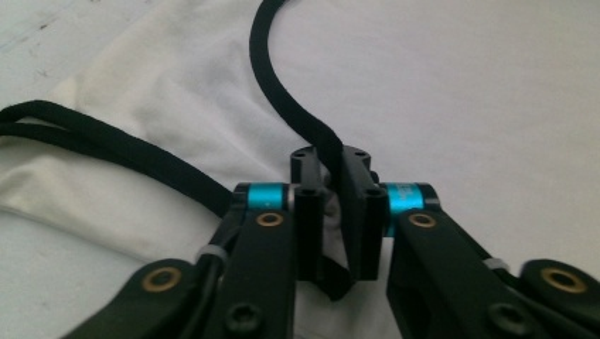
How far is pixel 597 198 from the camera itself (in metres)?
0.119

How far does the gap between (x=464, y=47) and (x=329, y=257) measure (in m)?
0.144

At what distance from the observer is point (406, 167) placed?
125 mm

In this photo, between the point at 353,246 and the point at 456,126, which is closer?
the point at 353,246

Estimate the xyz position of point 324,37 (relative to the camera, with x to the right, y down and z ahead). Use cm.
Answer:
(1.4, -7.3, 16.9)

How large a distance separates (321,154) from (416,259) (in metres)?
0.056

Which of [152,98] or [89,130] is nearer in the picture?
[89,130]

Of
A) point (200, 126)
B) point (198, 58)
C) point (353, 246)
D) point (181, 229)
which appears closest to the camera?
point (353, 246)

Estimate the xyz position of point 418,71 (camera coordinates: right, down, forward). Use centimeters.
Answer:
(6.0, -5.0, 15.5)

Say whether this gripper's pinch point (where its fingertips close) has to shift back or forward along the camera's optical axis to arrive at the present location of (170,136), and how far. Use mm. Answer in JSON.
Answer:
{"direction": "forward", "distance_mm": 19}

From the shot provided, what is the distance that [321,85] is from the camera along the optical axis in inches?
5.87

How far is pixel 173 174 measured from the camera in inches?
4.41

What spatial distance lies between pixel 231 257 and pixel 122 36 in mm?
164

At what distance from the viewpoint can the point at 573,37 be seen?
172 millimetres

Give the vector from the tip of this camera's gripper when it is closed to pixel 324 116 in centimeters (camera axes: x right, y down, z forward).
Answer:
(0.2, -3.1, 2.5)

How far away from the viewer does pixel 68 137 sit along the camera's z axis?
0.114 meters

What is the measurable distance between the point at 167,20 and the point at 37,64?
0.069m

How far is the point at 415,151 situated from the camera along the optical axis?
129 mm

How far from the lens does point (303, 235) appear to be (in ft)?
0.269

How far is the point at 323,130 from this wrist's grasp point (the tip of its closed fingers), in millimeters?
22

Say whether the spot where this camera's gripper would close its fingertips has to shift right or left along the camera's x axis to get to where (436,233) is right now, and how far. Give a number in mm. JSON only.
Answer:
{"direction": "right", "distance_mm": 20}

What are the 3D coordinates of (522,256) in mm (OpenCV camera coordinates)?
(78, 30, 106)

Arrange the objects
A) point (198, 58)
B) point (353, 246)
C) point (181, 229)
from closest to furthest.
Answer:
point (353, 246), point (181, 229), point (198, 58)

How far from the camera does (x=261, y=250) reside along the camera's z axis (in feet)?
0.205

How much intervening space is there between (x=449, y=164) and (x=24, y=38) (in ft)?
0.733

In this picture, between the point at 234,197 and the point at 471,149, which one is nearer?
the point at 234,197
